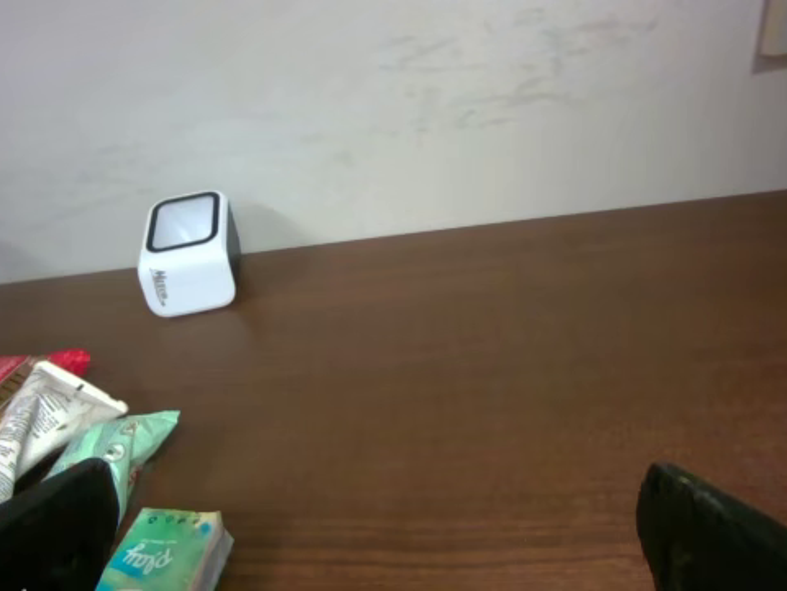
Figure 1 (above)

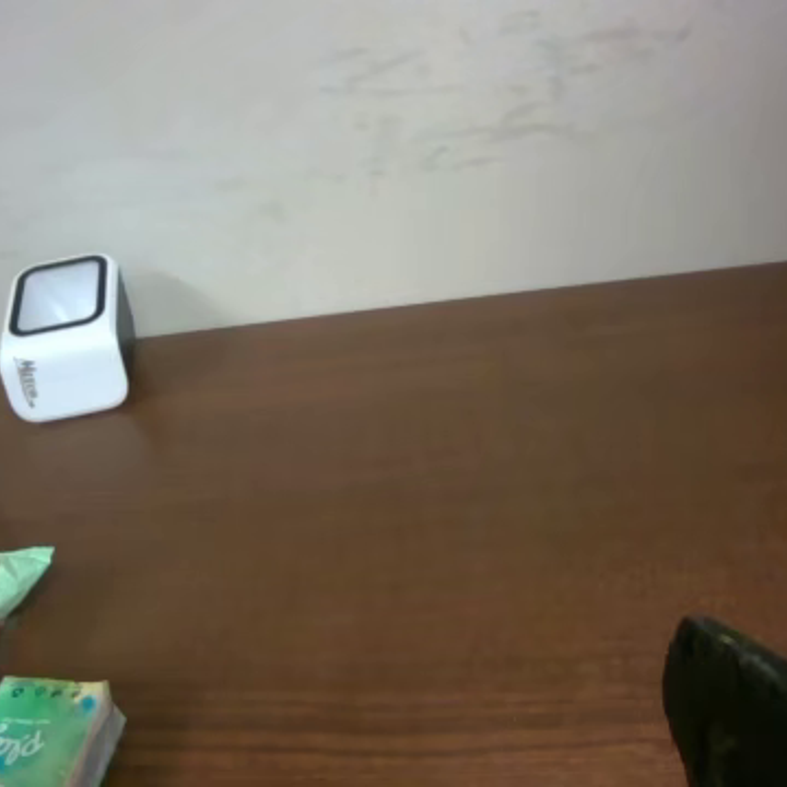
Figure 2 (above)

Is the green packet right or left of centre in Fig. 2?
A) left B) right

A

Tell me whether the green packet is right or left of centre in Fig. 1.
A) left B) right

A

